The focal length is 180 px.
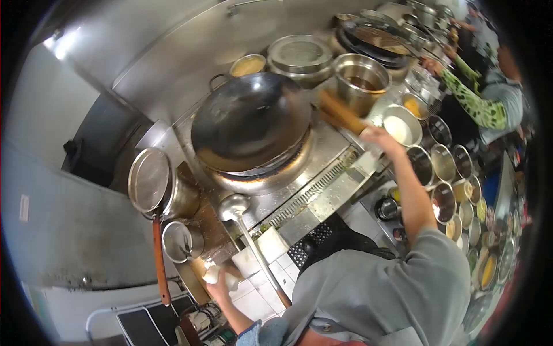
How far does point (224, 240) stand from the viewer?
62.5 cm

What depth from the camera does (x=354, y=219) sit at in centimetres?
114.0

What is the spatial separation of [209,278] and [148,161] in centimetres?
48.6

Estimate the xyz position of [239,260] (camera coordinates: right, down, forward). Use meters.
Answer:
(-0.102, 0.302, 0.569)

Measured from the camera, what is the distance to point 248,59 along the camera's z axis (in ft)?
2.631

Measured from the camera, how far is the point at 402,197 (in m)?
0.343

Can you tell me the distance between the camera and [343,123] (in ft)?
1.684

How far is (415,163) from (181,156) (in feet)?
3.464

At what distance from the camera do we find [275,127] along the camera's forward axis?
2.267ft

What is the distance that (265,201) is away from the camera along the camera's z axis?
0.706m

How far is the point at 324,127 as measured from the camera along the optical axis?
72.5 centimetres

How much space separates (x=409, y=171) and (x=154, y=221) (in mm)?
724

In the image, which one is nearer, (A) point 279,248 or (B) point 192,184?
(A) point 279,248

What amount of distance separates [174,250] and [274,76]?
0.797 meters

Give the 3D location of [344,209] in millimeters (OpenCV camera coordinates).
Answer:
(591, 268, 1261)

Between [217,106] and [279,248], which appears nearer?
[279,248]

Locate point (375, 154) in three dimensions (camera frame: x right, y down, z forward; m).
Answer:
(0.309, -0.059, 0.438)

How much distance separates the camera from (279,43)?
0.705 metres

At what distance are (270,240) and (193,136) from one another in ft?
1.520

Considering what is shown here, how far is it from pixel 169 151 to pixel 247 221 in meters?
0.543
